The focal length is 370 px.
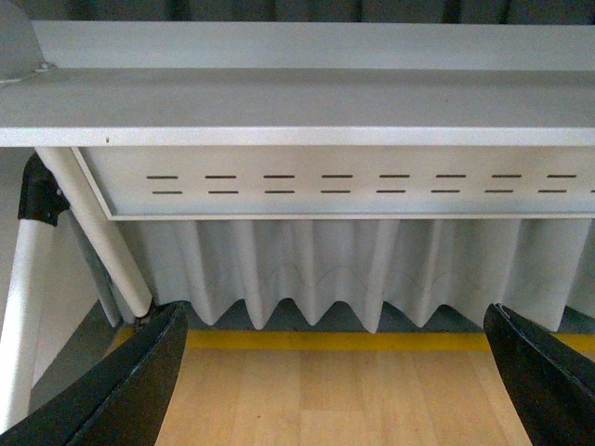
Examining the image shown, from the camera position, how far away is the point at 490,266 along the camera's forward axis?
66.3cm

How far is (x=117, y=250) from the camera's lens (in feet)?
1.967

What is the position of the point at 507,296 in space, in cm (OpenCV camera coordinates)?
(42.6, 13.9, 74.7)

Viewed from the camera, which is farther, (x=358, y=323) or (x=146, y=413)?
(x=358, y=323)

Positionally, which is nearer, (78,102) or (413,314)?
(78,102)

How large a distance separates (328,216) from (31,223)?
42.9 cm

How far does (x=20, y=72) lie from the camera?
453 millimetres

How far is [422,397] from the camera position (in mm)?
689

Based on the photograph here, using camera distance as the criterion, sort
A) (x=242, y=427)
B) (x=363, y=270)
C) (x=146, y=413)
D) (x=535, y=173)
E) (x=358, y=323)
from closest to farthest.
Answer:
(x=146, y=413) < (x=535, y=173) < (x=242, y=427) < (x=363, y=270) < (x=358, y=323)

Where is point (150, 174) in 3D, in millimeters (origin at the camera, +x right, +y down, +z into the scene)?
(-220, -81, 554)

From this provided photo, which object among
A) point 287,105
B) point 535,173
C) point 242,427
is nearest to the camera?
point 287,105

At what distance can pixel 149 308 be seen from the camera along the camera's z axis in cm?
73.8

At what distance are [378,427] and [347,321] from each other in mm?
229

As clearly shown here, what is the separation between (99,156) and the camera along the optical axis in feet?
1.756

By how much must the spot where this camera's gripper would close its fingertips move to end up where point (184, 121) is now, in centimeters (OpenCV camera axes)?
(-14.1, -14.7, 33.4)

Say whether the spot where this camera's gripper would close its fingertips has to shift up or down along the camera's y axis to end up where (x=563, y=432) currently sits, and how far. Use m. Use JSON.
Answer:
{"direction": "down", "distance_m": 0.019}

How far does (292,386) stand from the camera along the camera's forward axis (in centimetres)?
70.9

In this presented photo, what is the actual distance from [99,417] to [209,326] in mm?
803

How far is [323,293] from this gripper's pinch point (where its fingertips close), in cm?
68.0

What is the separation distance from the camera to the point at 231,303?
0.794 metres

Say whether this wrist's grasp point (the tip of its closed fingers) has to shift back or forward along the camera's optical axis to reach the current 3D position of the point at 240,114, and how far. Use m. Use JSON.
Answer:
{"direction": "forward", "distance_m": 0.350}

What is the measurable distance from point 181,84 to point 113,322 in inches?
21.34

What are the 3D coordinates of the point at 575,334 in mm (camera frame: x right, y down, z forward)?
(555, 210, 731)

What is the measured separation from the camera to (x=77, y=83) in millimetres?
480

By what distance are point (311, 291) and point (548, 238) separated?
43.0cm

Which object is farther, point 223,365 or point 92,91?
point 223,365

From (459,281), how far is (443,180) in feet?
0.917
